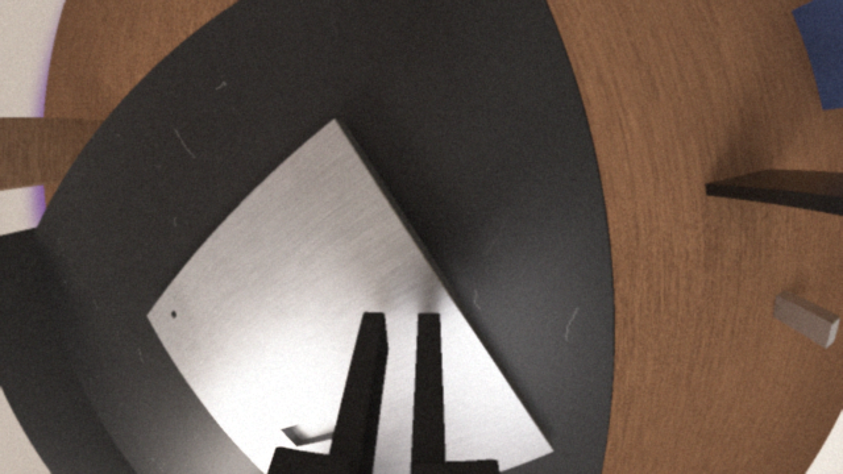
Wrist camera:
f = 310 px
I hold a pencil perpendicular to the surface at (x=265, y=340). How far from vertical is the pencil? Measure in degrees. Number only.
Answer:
0
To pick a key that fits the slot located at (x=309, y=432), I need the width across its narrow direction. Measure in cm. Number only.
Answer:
1.8
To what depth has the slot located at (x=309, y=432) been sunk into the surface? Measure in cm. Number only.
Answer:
0.8
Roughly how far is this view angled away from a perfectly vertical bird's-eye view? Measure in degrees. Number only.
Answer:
13
